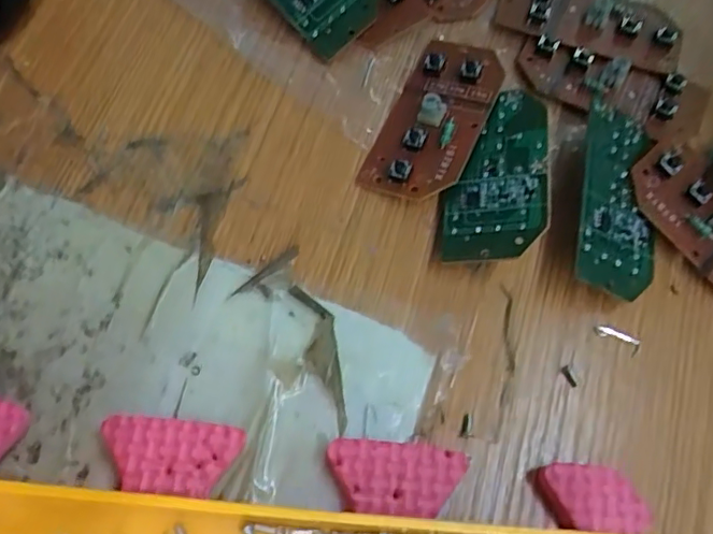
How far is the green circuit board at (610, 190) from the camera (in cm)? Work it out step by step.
Edge pixels: (627, 115), (613, 295)
Actual size ≈ 5.3 cm
Size in pixels = √((627 - 613)² + (295 - 115)²) = 181 px
Focal length ≈ 630 px
Distance = focal length × actual size / size in pixels = 630 × 5.3 / 181 = 18.4 cm
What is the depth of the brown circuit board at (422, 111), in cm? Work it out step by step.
Edge pixels: (473, 46), (397, 196)
Actual size ≈ 5.2 cm
Size in pixels = √((473 - 397)² + (196 - 46)²) = 168 px
Distance = focal length × actual size / size in pixels = 630 × 5.2 / 168 = 19.5 cm
